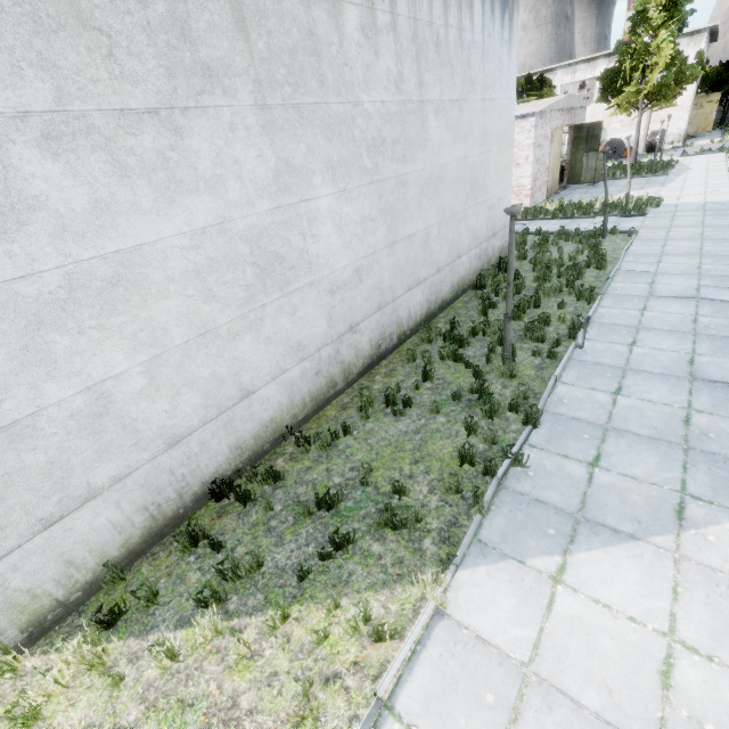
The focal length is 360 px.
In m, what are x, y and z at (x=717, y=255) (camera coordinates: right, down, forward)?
(11.12, -3.43, 11.49)

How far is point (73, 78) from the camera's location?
3.69m

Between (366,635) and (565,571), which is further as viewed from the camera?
(565,571)

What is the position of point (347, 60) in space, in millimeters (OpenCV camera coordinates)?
(-288, -5299, 6363)

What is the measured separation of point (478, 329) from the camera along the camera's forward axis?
30.6 feet

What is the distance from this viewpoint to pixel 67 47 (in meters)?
3.62

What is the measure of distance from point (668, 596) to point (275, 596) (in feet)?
14.3

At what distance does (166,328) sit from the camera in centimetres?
489

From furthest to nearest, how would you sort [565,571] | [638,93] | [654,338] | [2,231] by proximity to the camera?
[638,93] → [654,338] → [565,571] → [2,231]

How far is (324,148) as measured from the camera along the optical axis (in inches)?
250

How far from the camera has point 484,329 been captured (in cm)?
924

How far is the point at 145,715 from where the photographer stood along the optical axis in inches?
143

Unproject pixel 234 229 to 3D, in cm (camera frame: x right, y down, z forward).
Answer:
(-191, -198, 535)

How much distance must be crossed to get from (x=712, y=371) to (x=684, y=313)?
2.71m

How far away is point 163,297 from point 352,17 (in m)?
5.82

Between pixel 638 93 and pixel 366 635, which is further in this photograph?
pixel 638 93

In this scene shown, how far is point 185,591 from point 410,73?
33.3ft

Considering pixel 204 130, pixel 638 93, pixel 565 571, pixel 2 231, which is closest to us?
pixel 2 231

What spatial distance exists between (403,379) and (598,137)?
26.7 meters

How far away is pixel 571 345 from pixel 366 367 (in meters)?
4.58

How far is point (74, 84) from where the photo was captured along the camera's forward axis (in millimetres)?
3707

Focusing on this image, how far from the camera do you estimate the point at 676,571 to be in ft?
13.2
